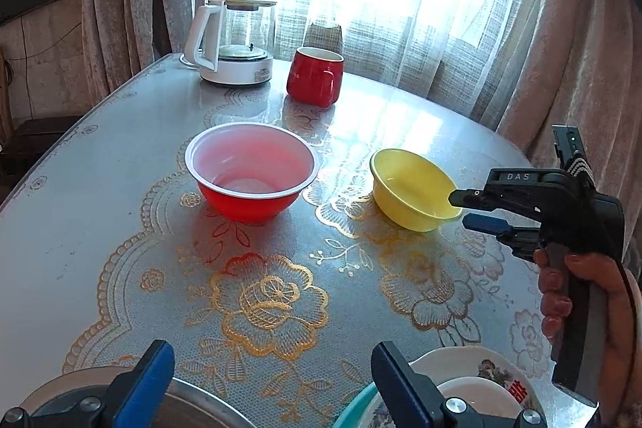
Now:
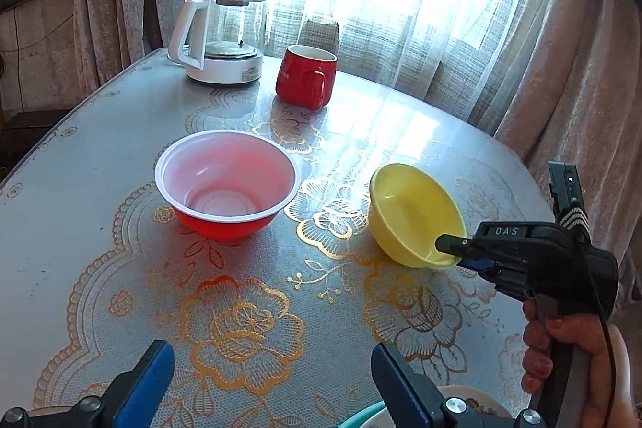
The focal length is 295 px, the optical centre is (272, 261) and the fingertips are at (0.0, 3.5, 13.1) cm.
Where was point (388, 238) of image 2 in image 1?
[398, 207]
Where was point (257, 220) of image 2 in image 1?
[282, 198]
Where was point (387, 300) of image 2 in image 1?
[402, 274]
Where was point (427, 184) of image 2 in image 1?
[431, 169]
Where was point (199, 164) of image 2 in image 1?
[224, 153]
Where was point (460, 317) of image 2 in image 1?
[470, 292]
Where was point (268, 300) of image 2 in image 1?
[293, 274]
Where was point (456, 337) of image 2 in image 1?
[468, 309]
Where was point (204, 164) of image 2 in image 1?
[228, 153]
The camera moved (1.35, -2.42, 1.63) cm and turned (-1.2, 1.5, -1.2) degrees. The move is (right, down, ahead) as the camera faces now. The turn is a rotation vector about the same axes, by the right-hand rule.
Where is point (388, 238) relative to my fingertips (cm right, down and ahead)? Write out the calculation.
In image 1: (398, 207)
Lens distortion: too large to triangulate
Depth ≈ 24.3 cm
Right of the camera ≈ 10.1 cm
Down from the camera ≈ -2.1 cm
From the fingertips = (right, down, depth) - fingertips = (10.1, -2.1, 24.3) - (0.0, 3.5, 13.1) = (10.1, -5.6, 11.2) cm
Is that point where the fingertips would close? no
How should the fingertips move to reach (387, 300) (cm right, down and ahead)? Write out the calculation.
In image 1: (402, 274)
Lens distortion: small
Corrected for the turn = (402, 274) rotated by (1.2, -1.5, 1.2) degrees = (393, 270)
Parallax in y = 270 - 300 = -30 px
Pixels from centre = 270 - 261 = 9 px
Depth = (focal length * move down - pixels from centre * move ahead) / parallax = (295 * (-2.42) - 9 * 1.63) / (-30) = (-713.9 - 14.67) / (-30) = -728.57 / (-30) = 24.3 cm
Right of the camera ≈ 10.0 cm
Down from the camera ≈ 3.3 cm
From the fingertips = (right, down, depth) - fingertips = (10.0, 3.3, 24.3) - (0.0, 3.5, 13.1) = (10.0, -0.2, 11.2) cm
Is that point where the fingertips would close? no
